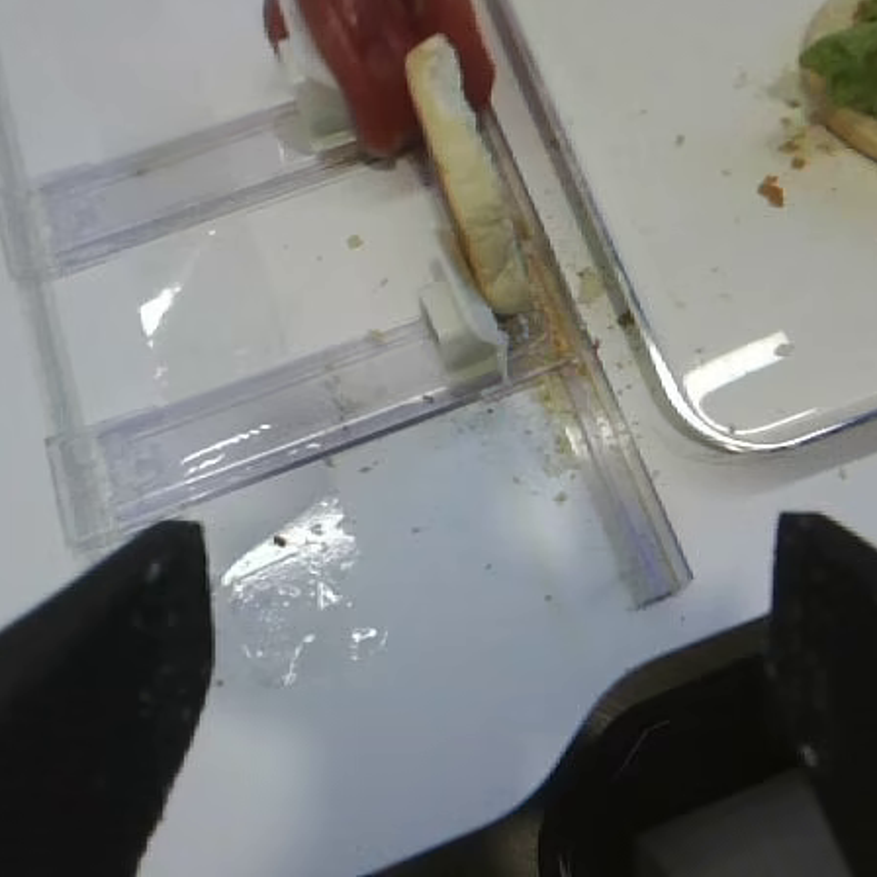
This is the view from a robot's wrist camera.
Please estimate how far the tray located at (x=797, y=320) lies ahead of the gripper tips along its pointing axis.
approximately 212 millimeters

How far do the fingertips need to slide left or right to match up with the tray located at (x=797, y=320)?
110 millimeters to the right

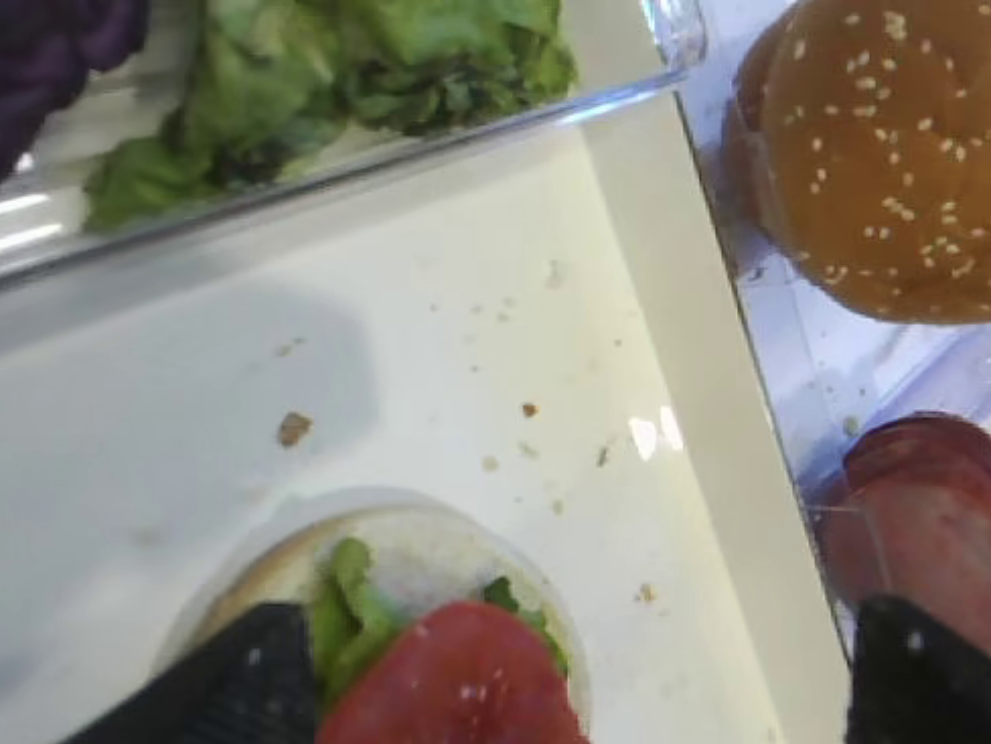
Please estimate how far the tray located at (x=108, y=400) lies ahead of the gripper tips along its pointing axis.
approximately 54 millimeters

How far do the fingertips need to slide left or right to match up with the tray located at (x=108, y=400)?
78 millimeters to the left

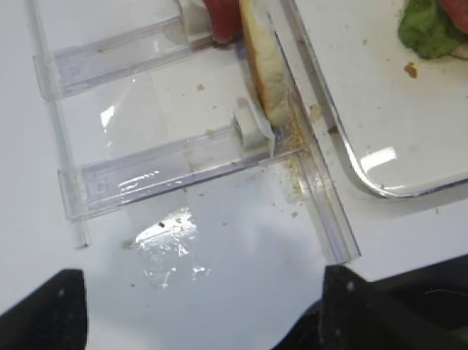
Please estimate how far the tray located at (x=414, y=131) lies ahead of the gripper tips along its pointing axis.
approximately 202 millimeters

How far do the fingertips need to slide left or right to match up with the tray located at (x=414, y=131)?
149 millimeters to the right

